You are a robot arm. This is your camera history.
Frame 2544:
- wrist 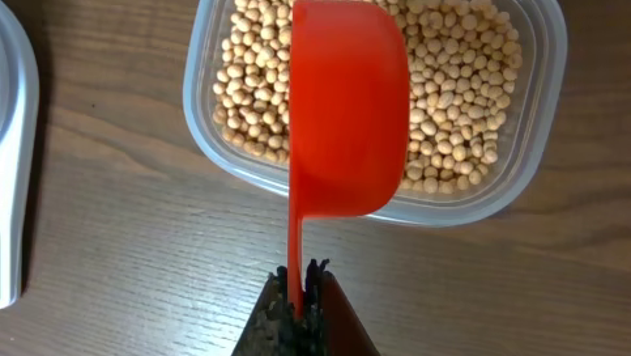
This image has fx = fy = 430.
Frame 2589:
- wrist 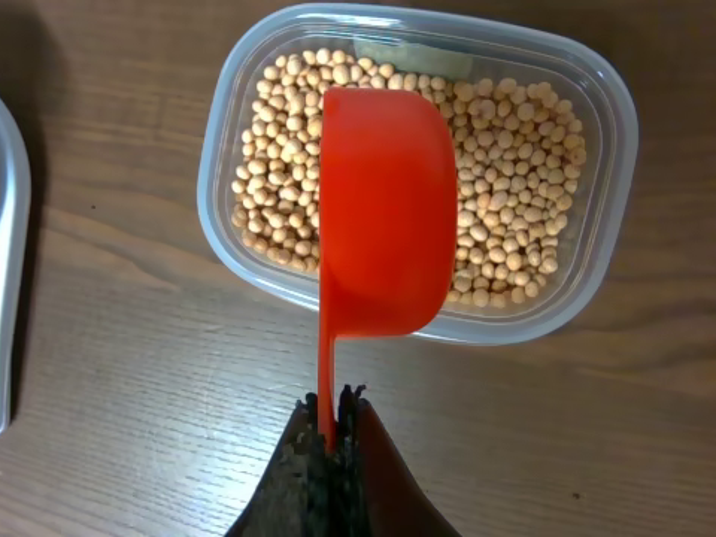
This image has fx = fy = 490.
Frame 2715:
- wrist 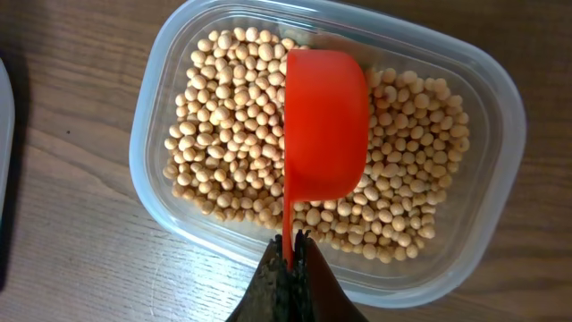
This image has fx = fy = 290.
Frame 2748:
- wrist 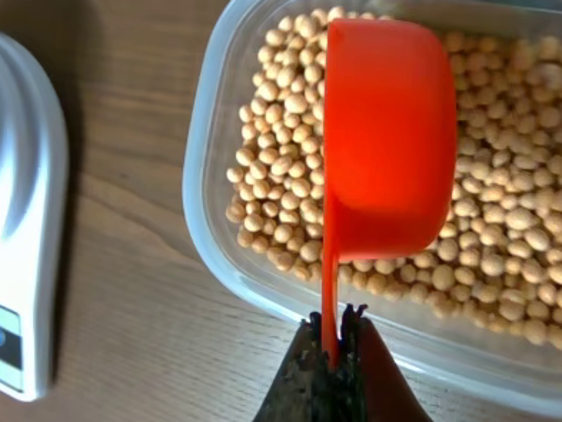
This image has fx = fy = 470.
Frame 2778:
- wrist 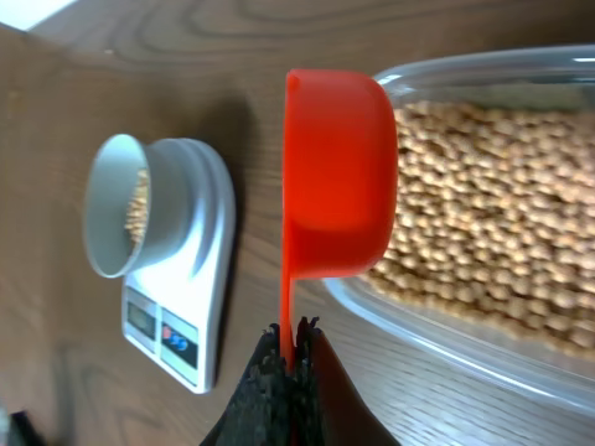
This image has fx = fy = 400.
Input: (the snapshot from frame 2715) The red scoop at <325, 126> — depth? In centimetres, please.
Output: 9 centimeters.
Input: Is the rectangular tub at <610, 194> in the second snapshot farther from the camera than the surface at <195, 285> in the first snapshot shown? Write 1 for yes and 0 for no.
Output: 0
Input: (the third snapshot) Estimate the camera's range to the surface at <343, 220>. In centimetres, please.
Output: 15 centimeters.
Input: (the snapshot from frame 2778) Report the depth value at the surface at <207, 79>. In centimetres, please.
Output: 40 centimeters.
